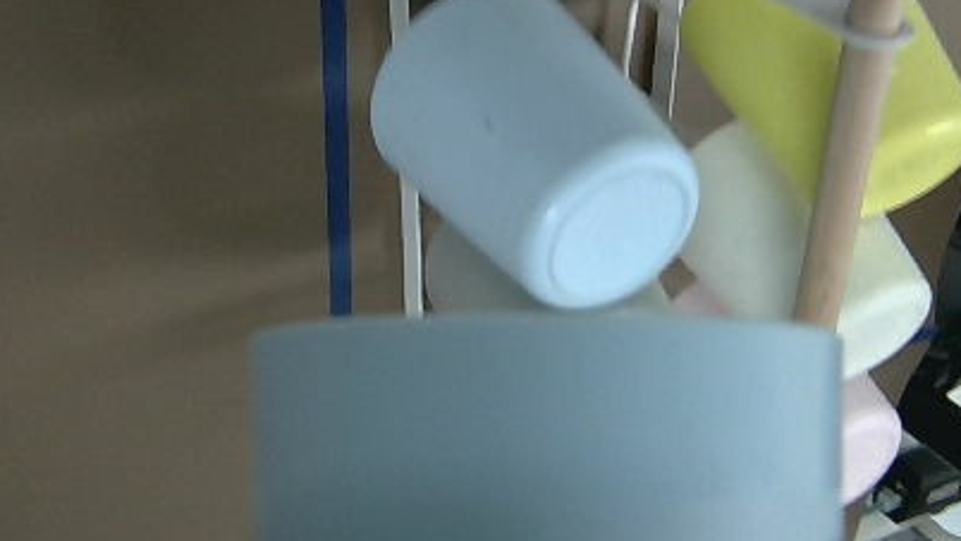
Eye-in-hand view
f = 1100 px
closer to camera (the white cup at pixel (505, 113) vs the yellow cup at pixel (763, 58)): the white cup
